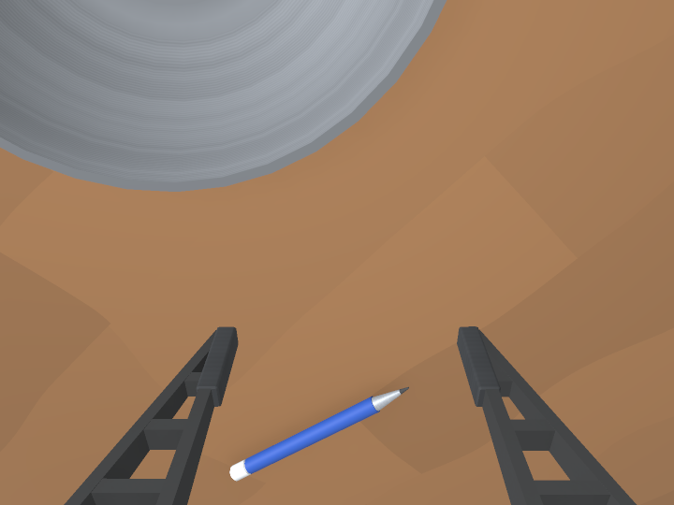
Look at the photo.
Now determine: the pen at (313, 434) or the point at (269, 147), which is farther from the camera? Use a full sentence. Given the pen at (313, 434) and the point at (269, 147), the farther one from the lens is the pen at (313, 434).
Is the point at (412, 227) nearer the camera than the point at (146, 398) is? Yes
Check whether the point at (453, 251) lies at a greater depth than the point at (74, 387). No
Which is further into the scene, the point at (14, 443) or the point at (548, 137)? Use a full sentence. Ranking the point at (14, 443) and the point at (548, 137) by depth, the farther comes out as the point at (14, 443).
Say how far the point at (548, 137) is from the point at (453, 251). Use inches. Use a full sentence. The estimated distance from the point at (453, 251) to the point at (548, 137) is 2.2 inches.
distance from the point at (269, 147) to the pen at (313, 434)? Use inches. Use a full sentence. A straight line from the point at (269, 147) to the pen at (313, 434) would be 6.2 inches long.
